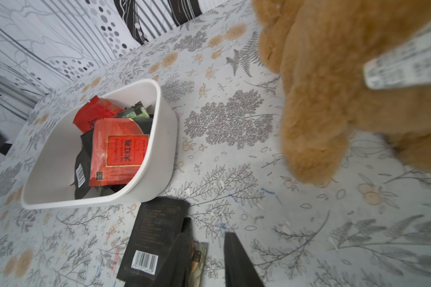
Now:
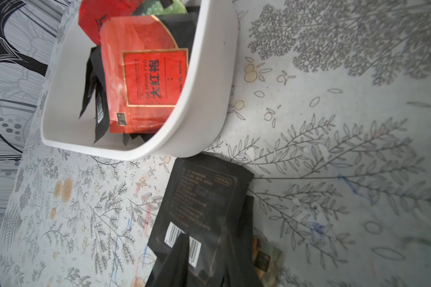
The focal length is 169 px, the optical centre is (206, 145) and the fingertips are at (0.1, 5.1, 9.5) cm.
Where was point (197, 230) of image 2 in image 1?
[155, 247]
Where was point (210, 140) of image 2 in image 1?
[163, 187]
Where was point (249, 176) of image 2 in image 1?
[187, 205]
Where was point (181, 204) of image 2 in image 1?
[144, 234]
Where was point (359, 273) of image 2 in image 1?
[241, 243]
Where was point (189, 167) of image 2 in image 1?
[149, 208]
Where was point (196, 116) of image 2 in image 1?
[152, 170]
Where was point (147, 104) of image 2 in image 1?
[120, 165]
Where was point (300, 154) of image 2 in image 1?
[212, 187]
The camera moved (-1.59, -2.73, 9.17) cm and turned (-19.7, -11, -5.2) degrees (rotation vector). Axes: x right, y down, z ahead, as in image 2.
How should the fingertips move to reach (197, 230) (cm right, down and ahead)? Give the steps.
Same point in image 1: (155, 247)
Lens distortion: small
Without the rotation = (155, 247) rotated by (19.7, 11, 5.2) degrees = (188, 174)
Parallax in y = 174 − 230 = -56 px
Pixels from centre = 174 − 145 = 29 px
Depth = (focal length × move down − pixels from centre × move ahead) / parallax = (169 × (-2.73) − 29 × 9.17) / (-56) = (-461.37 − 265.93) / (-56) = -727.3 / (-56) = 13.0 cm
Right of the camera ≈ -0.7 cm
Down from the camera ≈ 6.0 cm
Offset = (right, down, depth) − fingertips = (-0.7, 6.0, 13.0) − (0.1, 5.1, 9.5) = (-0.8, 0.9, 3.5) cm
Between the fingers? no
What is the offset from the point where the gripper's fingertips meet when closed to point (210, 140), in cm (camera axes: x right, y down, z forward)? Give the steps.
Same point in image 1: (163, 187)
Lens distortion: small, but non-square pixels can throw off triangulation
Depth by eye ≈ 13.5 cm
Right of the camera = (x − centre x) × depth / focal length = (210 − 206) × 13.5 / 169 = 0.3 cm
Down from the camera = (y − centre y) × depth / focal length = (140 − 145) × 13.5 / 169 = -0.4 cm
Offset = (right, down, depth) − fingertips = (0.3, -0.4, 13.5) − (0.1, 5.1, 9.5) = (0.2, -5.5, 4.0) cm
Between the fingers? no
